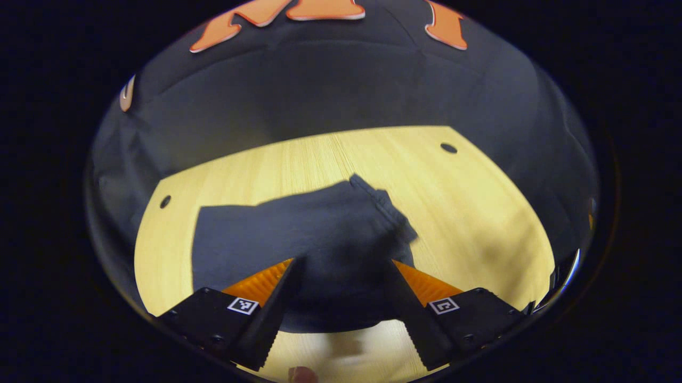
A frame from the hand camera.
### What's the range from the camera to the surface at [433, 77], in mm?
Roughly 173 mm.

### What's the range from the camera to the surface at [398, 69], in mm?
Roughly 162 mm.

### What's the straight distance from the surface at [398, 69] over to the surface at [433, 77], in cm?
I get 6.7 cm.

